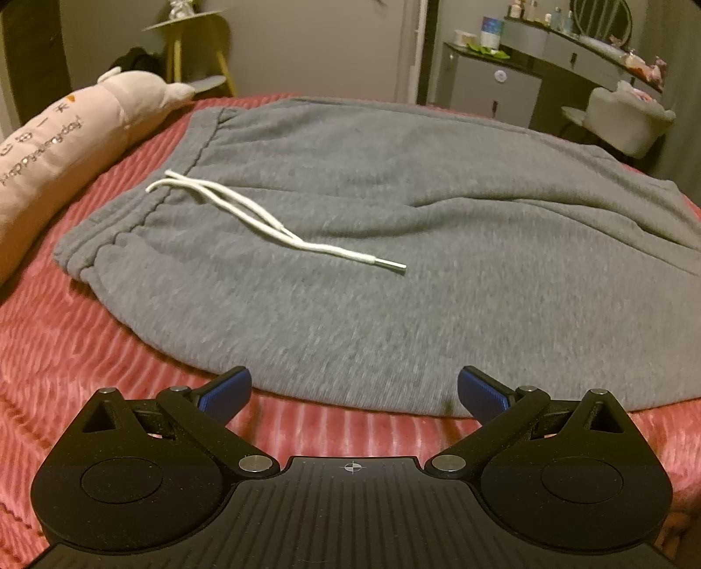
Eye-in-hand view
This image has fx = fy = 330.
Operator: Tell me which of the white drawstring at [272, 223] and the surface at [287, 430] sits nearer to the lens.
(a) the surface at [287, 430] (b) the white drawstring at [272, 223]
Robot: a
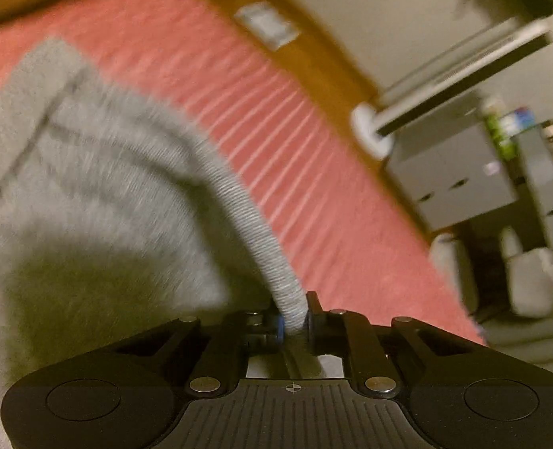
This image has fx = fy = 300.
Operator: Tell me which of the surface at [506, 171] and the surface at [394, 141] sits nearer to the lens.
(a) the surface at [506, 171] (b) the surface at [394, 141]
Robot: a
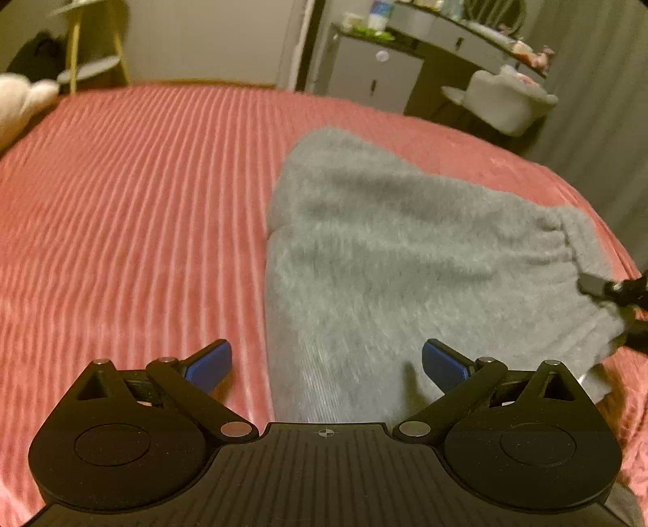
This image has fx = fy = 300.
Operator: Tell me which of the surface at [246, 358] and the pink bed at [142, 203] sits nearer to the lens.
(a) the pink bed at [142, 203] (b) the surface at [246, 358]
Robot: b
